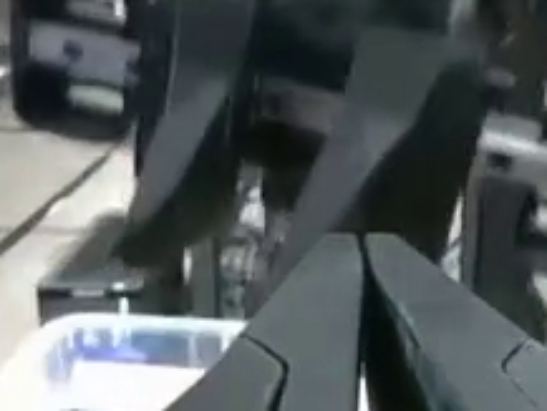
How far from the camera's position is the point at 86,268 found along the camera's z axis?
185.0 cm

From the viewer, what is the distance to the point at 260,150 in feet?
0.715

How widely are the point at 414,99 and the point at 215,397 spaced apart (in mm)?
132

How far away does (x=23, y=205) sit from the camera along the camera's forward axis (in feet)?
12.719

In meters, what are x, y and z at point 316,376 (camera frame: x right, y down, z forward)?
(0.004, 0.014, 0.068)

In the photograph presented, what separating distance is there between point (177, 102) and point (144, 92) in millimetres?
32

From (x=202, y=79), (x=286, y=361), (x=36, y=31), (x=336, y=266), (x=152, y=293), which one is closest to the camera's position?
(x=286, y=361)

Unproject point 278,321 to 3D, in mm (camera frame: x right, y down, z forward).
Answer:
(0, 11, 79)

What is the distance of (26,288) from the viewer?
3036 millimetres

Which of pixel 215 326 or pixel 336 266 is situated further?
pixel 215 326

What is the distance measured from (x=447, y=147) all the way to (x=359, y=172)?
1.06 inches

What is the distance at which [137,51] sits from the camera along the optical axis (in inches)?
8.71

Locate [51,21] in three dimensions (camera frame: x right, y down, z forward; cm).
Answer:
(-6.2, -5.1, 22.5)

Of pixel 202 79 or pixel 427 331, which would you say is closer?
pixel 427 331

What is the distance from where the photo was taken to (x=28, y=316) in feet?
9.327

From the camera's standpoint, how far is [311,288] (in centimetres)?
8.8

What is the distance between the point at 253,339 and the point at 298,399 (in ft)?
0.038

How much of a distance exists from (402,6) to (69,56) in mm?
93

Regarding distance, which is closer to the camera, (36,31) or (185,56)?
(185,56)

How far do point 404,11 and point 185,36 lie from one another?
5.6cm

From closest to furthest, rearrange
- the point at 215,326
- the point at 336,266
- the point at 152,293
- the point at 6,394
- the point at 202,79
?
the point at 336,266 → the point at 202,79 → the point at 6,394 → the point at 215,326 → the point at 152,293

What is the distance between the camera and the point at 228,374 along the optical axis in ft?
0.226

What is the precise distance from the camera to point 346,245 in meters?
0.101
